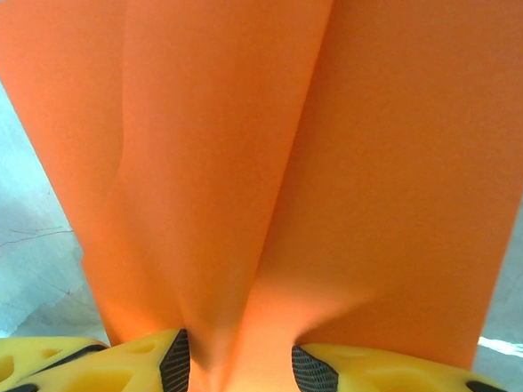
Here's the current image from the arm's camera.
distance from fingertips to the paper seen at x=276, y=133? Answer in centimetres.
5.9 cm.
